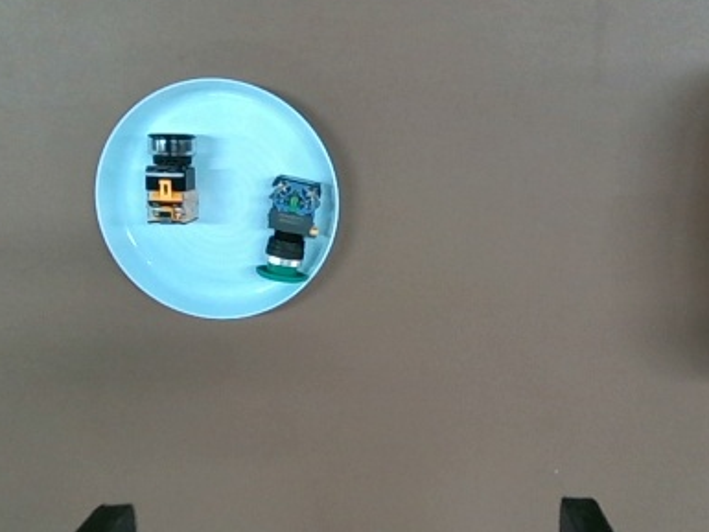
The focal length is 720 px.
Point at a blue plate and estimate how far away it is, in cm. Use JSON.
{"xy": [197, 266], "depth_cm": 56.3}
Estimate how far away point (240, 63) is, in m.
0.537
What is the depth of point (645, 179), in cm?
55.8
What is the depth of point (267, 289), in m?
0.561
